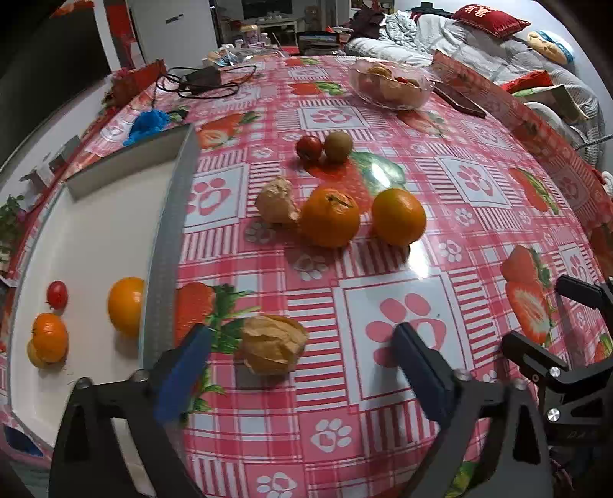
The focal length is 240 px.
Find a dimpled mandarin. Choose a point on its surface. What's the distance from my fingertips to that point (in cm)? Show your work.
Where the fingertips would meet: at (300, 323), depth ≈ 13.1 cm
Dimpled mandarin: at (330, 217), depth ≈ 12.1 cm
Ahead = object depth − fingertip depth = 12.1 − 13.1 = -1.0 cm
Right of the fingertips ≈ 1.6 cm
Down from the fingertips ≈ -5.8 cm
Straight-line distance = √(ahead² + right² + down²) = √((-1.0)² + 1.6² + (-5.8)²) = 6.1 cm
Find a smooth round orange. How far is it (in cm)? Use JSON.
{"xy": [399, 217], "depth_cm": 12.0}
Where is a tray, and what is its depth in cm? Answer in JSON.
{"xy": [161, 261], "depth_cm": 11.6}
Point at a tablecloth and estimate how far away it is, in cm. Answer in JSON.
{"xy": [402, 268], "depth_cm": 13.3}
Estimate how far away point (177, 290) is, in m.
0.13
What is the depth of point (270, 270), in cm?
13.7
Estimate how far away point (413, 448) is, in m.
0.08
